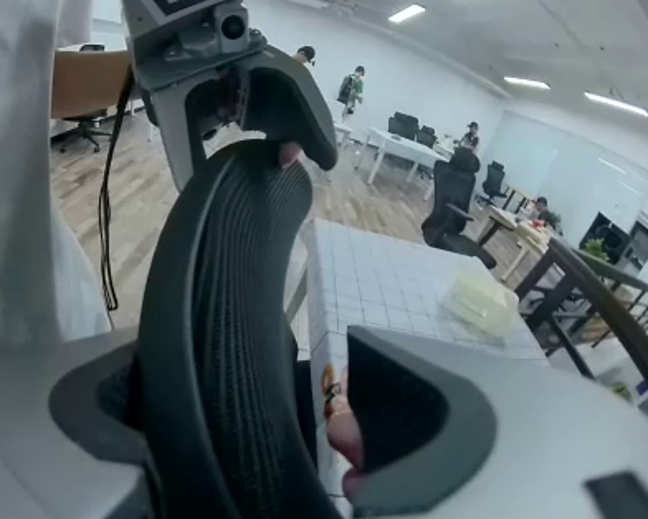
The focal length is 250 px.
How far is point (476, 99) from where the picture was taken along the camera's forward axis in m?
5.155

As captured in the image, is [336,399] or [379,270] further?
[379,270]

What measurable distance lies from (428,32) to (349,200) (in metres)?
4.757

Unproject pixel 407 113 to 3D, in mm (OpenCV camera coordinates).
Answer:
(2111, -3284, 5222)

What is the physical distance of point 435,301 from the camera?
820 mm

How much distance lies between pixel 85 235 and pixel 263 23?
5.572 metres

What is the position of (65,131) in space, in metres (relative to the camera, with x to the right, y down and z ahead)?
(-3.081, -1.405, 1.698)

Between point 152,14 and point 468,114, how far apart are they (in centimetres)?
727.2

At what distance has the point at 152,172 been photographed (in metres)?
2.038

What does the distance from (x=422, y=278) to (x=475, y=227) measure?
3.951 metres

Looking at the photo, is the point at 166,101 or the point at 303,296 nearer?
the point at 166,101

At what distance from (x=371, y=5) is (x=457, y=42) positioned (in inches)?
86.71

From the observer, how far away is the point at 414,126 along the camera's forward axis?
5.362 metres

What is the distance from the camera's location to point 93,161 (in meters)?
1.739

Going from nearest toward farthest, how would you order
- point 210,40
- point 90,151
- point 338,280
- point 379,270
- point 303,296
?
point 210,40 < point 338,280 < point 379,270 < point 303,296 < point 90,151

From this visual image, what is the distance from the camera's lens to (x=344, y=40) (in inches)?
163.28

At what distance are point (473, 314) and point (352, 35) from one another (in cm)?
591.6

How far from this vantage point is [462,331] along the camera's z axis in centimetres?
75.3

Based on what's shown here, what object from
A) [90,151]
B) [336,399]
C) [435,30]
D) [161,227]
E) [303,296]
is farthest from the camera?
[435,30]

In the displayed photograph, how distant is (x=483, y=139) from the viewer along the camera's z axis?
18.711 ft

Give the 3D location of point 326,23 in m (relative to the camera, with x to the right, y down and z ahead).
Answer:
(0.339, -4.918, 3.894)

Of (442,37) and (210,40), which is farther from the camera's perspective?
(442,37)

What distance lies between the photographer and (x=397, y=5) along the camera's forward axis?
3.584 m
